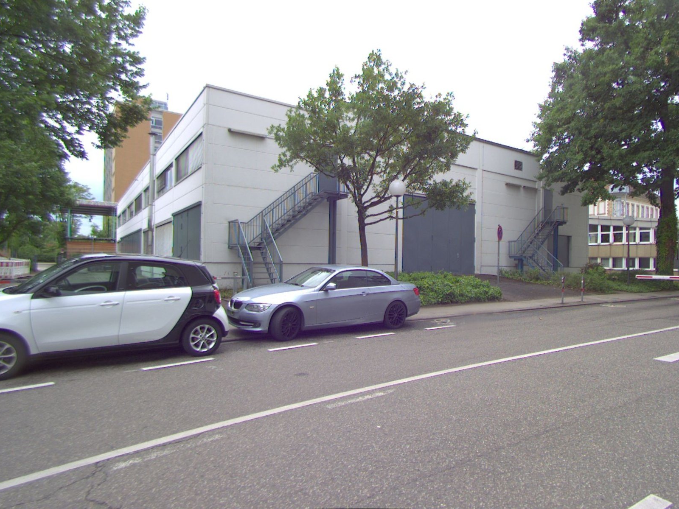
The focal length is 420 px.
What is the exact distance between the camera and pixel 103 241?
6164 centimetres

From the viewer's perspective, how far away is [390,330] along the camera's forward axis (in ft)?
28.8

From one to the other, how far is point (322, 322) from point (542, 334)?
4.42 m

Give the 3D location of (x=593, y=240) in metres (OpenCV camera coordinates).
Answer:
(27.20, -1.42, 43.10)

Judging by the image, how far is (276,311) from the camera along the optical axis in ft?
26.0

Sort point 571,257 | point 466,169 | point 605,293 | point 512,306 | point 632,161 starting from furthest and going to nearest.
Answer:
point 571,257, point 466,169, point 632,161, point 605,293, point 512,306

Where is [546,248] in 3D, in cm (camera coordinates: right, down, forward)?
(1492, -39, 2922)

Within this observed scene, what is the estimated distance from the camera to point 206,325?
694cm

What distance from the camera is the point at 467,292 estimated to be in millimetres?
14706

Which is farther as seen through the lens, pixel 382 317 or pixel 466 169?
pixel 466 169

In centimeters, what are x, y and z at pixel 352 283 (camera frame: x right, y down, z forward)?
(28, 61, 908)

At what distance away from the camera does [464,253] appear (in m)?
24.8

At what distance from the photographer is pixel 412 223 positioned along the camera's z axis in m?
22.6

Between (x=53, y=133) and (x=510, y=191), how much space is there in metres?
24.2

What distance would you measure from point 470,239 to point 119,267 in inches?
859

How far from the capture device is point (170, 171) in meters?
22.2

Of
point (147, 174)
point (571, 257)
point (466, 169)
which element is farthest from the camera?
point (571, 257)

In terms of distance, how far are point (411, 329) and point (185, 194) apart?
45.5ft

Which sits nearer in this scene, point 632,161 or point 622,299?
point 622,299

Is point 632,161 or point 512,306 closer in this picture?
point 512,306

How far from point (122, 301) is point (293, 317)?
308cm

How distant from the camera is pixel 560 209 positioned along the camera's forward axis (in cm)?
2987

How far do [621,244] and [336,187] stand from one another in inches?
1432
